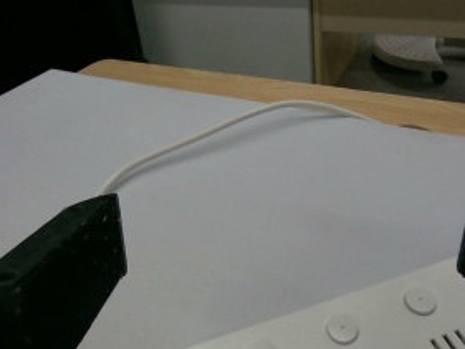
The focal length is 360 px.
Is the round switch button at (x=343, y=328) too wide for the fingers, given they open to 28 mm? Answer yes or no.
No
Which direction, right or left, would a robot push the round switch button to get it to the white power strip?
Right
